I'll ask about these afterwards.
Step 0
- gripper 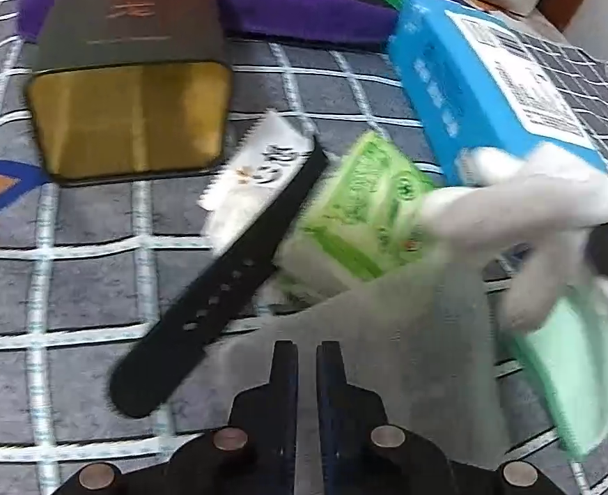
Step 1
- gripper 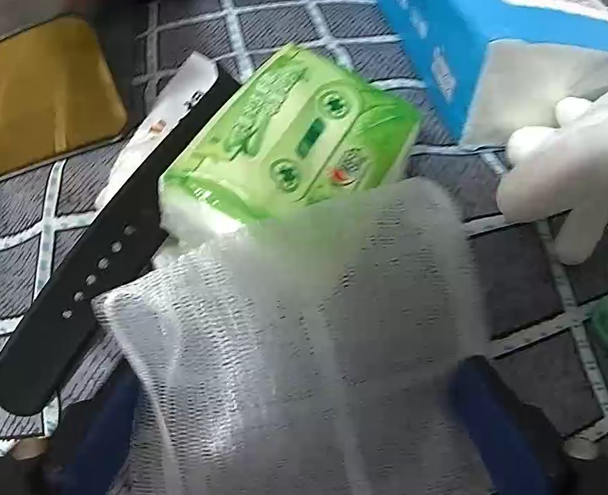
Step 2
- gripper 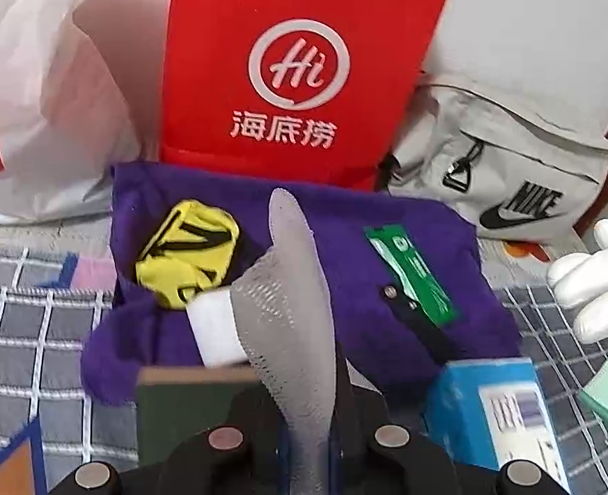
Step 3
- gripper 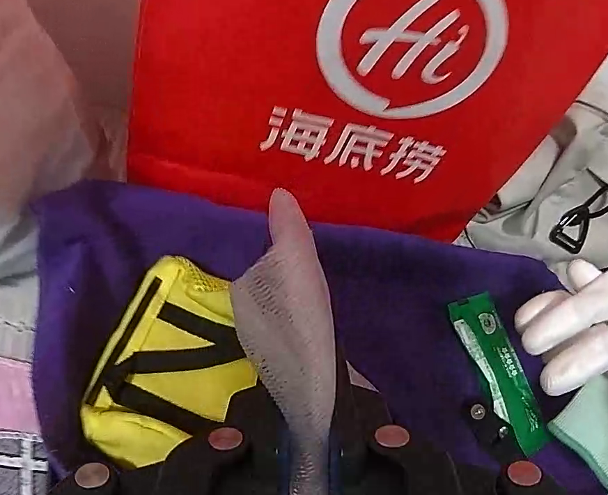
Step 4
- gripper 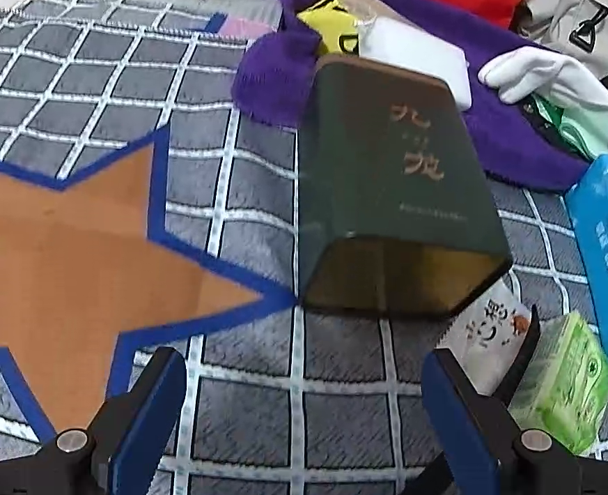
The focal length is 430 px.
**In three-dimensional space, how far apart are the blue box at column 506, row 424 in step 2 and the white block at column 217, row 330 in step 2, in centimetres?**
21.3 cm

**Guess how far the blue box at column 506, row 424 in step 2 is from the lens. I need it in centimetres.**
26.1 cm

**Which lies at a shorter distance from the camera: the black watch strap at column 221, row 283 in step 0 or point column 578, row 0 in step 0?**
the black watch strap at column 221, row 283 in step 0

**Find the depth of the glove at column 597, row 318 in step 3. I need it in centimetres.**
16.0 cm

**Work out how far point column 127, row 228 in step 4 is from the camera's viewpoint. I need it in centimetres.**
19.0 cm

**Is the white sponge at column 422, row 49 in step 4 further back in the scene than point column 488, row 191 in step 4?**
yes

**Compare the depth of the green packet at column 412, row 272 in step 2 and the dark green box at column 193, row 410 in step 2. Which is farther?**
the green packet

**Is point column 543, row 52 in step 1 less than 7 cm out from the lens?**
no

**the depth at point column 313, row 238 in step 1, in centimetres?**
11.1 cm

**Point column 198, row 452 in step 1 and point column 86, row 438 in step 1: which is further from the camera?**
point column 198, row 452 in step 1

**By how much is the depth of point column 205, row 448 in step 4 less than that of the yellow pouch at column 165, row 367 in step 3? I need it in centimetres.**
3.7 cm

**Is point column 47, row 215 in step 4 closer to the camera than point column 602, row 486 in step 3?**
yes

